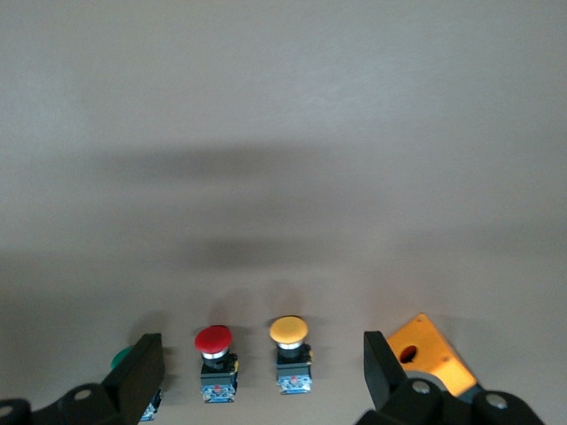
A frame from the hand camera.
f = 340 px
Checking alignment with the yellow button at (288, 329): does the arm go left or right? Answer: right
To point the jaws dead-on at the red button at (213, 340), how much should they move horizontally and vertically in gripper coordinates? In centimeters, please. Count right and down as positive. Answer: [-6.1, 9.2]
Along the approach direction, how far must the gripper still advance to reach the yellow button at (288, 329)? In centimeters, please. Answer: 17.7
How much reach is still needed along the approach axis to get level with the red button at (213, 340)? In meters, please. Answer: 0.179
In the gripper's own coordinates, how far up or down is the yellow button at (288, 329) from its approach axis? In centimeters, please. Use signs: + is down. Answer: 7.9
